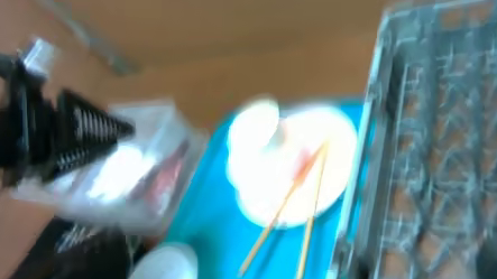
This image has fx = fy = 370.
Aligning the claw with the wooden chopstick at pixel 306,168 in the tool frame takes 4 mm to the right and 202 mm down.
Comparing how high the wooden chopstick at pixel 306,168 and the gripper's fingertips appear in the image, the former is higher.
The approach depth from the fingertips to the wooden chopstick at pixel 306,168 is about 345 mm.
